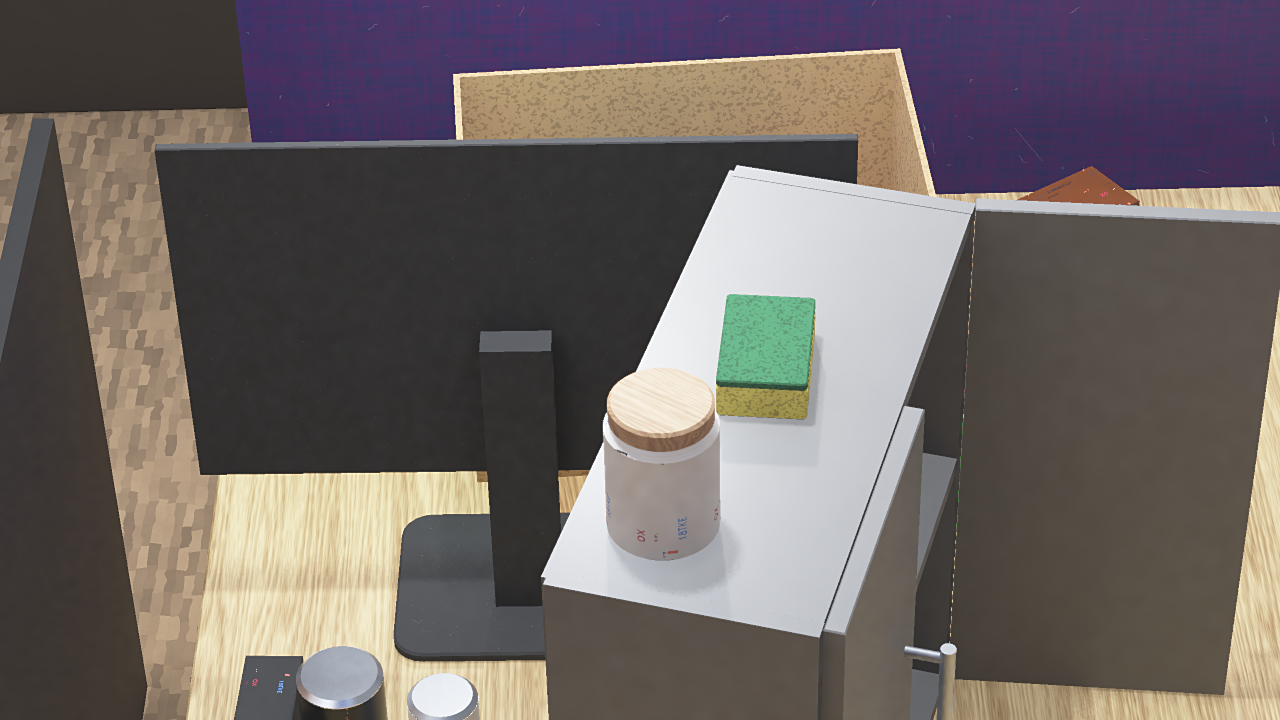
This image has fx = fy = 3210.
Of pixel (1094,549) and the jar at (662,464), the one farther from the camera is pixel (1094,549).
Along the camera's viewing axis, the sponge at (765,356) is 2.10 metres out.
In terms of distance to the camera, between the monitor at (440,327) and pixel (131,445) the larger belongs to pixel (131,445).
Pixel (473,648) appears at a camera distance of 2.59 metres.
The distance between the lens and pixel (801,160) is 2.37 metres.
Looking at pixel (865,141) and pixel (1068,234), the camera sits closer to pixel (1068,234).
Pixel (1151,643) appears at a camera distance of 2.52 metres.
